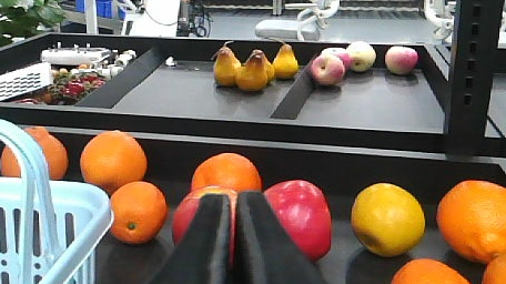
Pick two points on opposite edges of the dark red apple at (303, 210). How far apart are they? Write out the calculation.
Physical size ≈ 8.7 cm
Edge pixels: (287, 181), (326, 252)
Apparent size = √((326 - 287)² + (252 - 181)²) = 81 px
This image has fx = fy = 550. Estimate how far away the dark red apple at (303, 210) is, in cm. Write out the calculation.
Distance from the camera = focal length · physical size / apparent size = 550 · 8.7 / 81 = 59.1 cm
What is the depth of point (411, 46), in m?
1.500
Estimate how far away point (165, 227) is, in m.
0.707
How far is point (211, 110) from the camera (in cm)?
118.1
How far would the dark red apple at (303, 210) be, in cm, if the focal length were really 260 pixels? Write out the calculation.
Distance from the camera = focal length · physical size / apparent size = 260 · 8.7 / 81 = 27.9 cm
